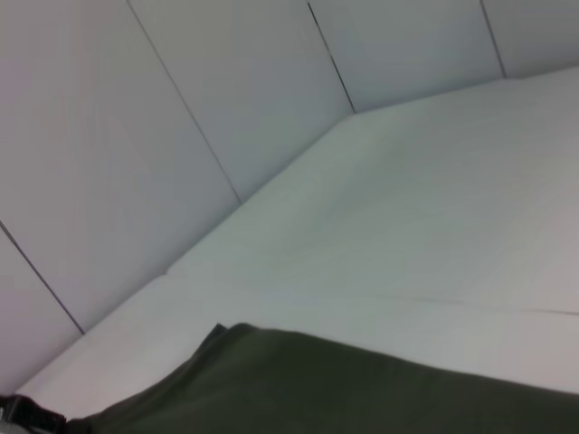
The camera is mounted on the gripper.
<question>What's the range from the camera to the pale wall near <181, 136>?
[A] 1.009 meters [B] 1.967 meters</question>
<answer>A</answer>
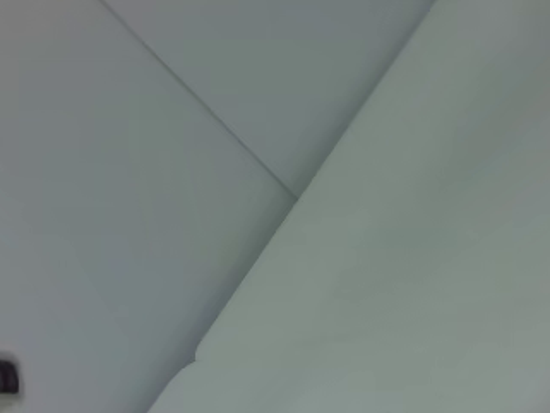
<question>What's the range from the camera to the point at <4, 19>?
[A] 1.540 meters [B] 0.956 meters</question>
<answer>B</answer>
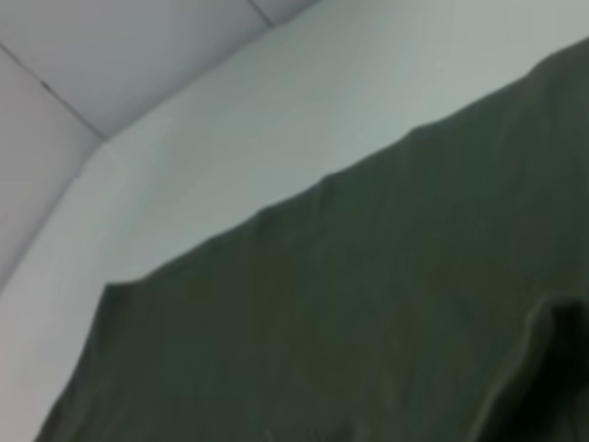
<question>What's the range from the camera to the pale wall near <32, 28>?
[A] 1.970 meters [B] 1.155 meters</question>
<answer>B</answer>
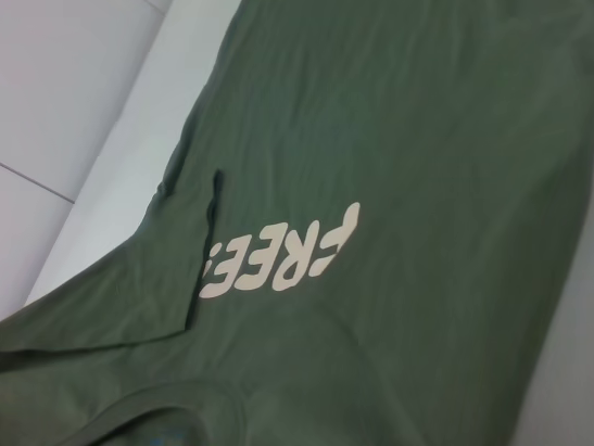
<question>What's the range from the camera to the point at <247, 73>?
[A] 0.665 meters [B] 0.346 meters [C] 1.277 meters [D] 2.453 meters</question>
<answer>A</answer>
